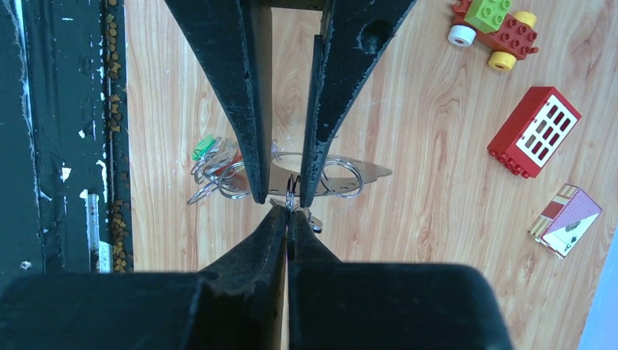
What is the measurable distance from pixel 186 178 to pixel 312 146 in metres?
0.280

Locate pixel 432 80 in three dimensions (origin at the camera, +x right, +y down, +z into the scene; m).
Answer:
(0.146, -0.112, 0.393)

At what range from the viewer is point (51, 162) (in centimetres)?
31.7

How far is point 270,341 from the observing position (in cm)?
7.6

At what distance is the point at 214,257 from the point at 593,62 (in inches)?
21.64

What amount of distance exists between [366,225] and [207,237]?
19.5 cm

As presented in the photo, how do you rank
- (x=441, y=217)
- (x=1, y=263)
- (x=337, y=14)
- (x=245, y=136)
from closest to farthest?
(x=337, y=14), (x=245, y=136), (x=1, y=263), (x=441, y=217)

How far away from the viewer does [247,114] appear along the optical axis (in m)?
0.098

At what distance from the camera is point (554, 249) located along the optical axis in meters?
0.480

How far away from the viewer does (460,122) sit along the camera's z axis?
0.416 m

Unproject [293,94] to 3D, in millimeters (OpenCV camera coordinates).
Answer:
(-17, -88, 358)

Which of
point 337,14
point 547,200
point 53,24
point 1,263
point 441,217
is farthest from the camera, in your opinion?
point 547,200

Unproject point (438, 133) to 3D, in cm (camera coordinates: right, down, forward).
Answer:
(16.1, -5.2, 41.2)

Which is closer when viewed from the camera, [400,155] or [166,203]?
[166,203]

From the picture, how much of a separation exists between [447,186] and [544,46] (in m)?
0.213

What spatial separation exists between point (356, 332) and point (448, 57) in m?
0.423

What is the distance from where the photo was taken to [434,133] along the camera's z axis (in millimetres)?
410

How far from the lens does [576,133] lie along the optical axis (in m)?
0.464

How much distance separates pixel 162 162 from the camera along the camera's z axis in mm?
343

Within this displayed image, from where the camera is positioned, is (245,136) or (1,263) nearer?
(245,136)

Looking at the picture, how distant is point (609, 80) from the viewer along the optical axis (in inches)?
17.90

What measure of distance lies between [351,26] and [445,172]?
0.391 metres

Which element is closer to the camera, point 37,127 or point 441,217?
point 37,127
